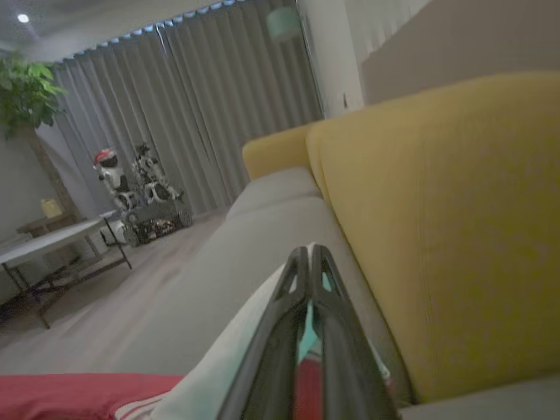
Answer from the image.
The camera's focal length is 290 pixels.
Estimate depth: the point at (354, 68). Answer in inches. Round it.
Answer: 61 inches.
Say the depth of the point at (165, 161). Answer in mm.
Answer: 3625 millimeters.
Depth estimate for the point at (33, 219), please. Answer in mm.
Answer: 2864 millimeters.
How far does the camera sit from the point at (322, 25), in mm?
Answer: 2190 millimeters.
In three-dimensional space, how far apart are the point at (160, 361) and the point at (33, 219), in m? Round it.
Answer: 3.14 meters.
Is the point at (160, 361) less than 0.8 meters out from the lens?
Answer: Yes.
